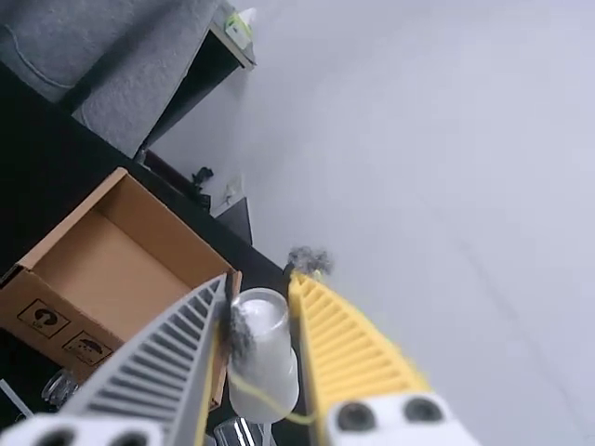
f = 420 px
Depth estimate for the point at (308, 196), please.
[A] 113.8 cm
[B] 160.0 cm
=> [A] 113.8 cm
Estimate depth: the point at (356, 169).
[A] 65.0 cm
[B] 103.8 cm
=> [B] 103.8 cm
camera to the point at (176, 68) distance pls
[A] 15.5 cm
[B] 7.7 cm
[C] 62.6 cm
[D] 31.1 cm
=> [C] 62.6 cm
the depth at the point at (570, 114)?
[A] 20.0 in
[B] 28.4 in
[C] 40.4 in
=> [B] 28.4 in
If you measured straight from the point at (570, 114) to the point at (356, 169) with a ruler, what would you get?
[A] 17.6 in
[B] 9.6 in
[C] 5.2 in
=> [A] 17.6 in
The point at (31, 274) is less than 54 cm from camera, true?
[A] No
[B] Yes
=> [B] Yes
